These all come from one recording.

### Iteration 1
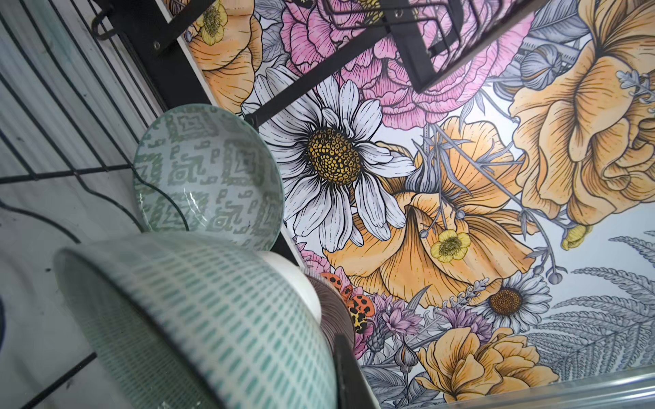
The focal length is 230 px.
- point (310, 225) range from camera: 44.3 cm

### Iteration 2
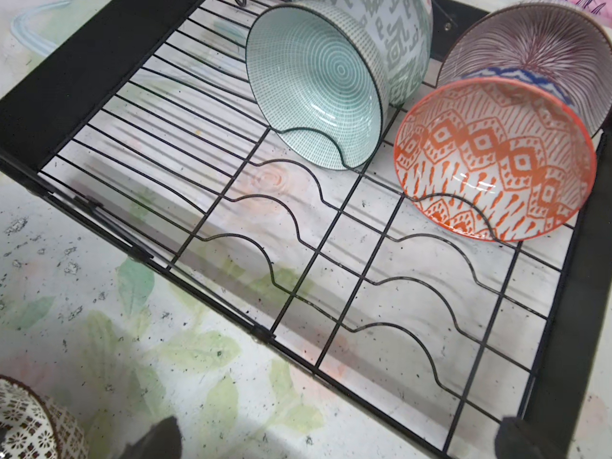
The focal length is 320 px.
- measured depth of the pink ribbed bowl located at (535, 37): 22.5 cm
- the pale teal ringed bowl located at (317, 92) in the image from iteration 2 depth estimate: 27.2 cm
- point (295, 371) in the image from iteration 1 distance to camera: 5.4 cm
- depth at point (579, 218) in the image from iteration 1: 36.2 cm
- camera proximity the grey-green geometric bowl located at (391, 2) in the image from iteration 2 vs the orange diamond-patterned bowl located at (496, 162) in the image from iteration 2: the orange diamond-patterned bowl
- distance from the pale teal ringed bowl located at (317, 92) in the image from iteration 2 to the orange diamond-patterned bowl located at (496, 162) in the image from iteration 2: 15.1 cm
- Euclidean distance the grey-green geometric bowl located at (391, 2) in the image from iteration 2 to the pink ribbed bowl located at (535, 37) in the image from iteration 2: 11.3 cm
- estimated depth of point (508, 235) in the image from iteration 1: 38.6 cm
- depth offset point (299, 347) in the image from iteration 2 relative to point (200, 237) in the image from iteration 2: -3.9 cm
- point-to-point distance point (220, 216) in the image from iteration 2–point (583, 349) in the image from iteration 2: 26.0 cm
